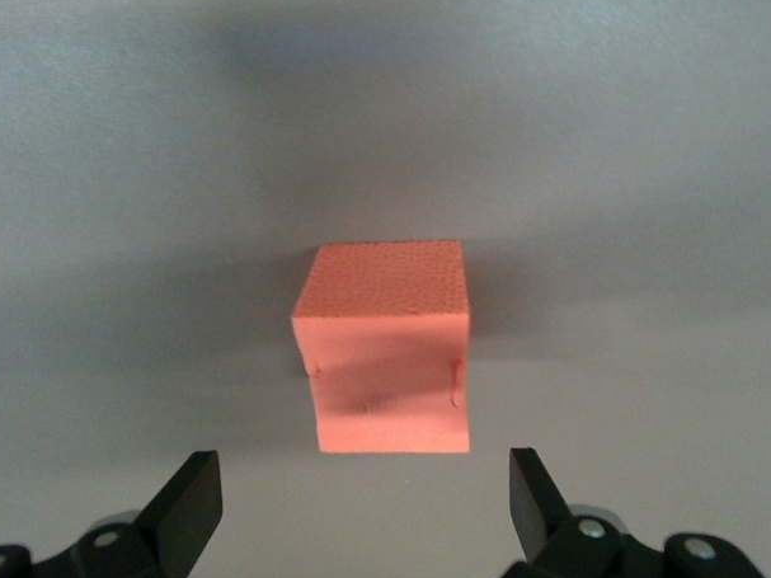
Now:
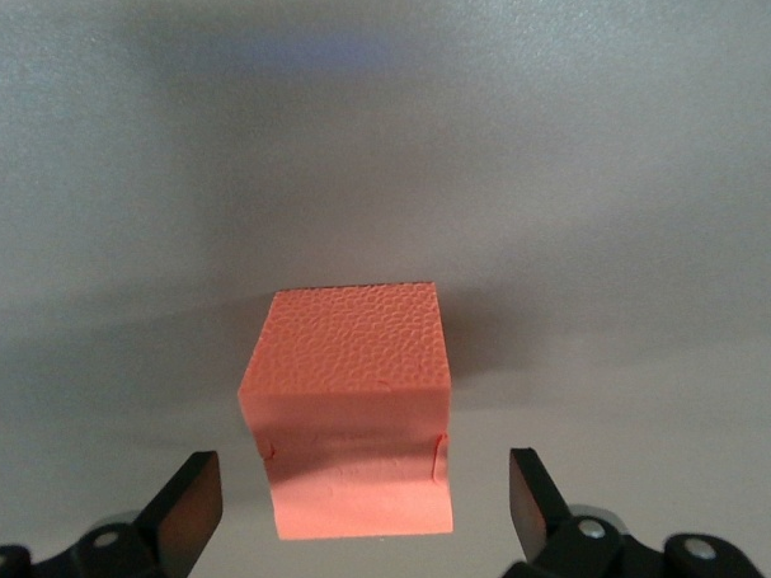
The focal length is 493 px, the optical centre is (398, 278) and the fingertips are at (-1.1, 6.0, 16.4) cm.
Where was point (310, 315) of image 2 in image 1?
[351, 263]
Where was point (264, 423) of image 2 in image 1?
[312, 344]
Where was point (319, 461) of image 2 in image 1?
[356, 381]
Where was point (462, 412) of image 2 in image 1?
[482, 361]
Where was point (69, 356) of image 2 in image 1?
[143, 299]
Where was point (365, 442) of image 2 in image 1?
[395, 365]
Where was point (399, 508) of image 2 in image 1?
[423, 428]
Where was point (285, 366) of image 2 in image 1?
[330, 299]
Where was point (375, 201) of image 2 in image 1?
[408, 167]
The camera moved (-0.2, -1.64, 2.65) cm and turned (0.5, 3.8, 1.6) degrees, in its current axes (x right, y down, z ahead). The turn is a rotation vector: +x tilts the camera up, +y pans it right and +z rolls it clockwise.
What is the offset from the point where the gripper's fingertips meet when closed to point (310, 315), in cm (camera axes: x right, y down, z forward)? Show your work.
Match in image 1: (351, 263)
Lens distortion: small
Without the rotation = (351, 263) rotated by (-0.5, -3.8, -1.6) degrees = (317, 269)
Parallax in y = 269 - 315 = -46 px
Pixels from centre = 269 - 278 = -9 px
Depth = (focal length * move down - pixels from centre * move ahead) / parallax = (493 * (-1.64) - (-9) * 2.65) / (-46) = (-808.52 - (-23.85)) / (-46) = -784.67 / (-46) = 17.1 cm
Right of the camera = (x - centre x) * depth / focal length = (310 - 398) * 17.1 / 493 = -3.1 cm
Down from the camera = (y - centre y) * depth / focal length = (315 - 278) * 17.1 / 493 = 1.3 cm
From the fingertips = (right, down, depth) - fingertips = (-3.1, 1.3, 17.1) - (-1.1, 6.0, 16.4) = (-2.0, -4.7, 0.7) cm
Is that point where the fingertips would close? no
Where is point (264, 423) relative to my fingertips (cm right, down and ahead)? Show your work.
Match in image 1: (312, 344)
Lens distortion: small
Without the rotation = (312, 344) rotated by (-0.5, -3.8, -1.6) degrees = (280, 352)
Parallax in y = 352 - 423 = -71 px
Pixels from centre = 352 - 278 = 74 px
Depth = (focal length * move down - pixels from centre * move ahead) / parallax = (493 * (-1.64) - 74 * 2.65) / (-71) = (-808.52 - 196.1) / (-71) = -1004.62 / (-71) = 14.1 cm
Right of the camera = (x - centre x) * depth / focal length = (264 - 398) * 14.1 / 493 = -3.8 cm
Down from the camera = (y - centre y) * depth / focal length = (423 - 278) * 14.1 / 493 = 4.1 cm
From the fingertips = (right, down, depth) - fingertips = (-3.8, 4.1, 14.1) - (-1.1, 6.0, 16.4) = (-2.7, -1.9, -2.3) cm
Is that point where the fingertips would close? no
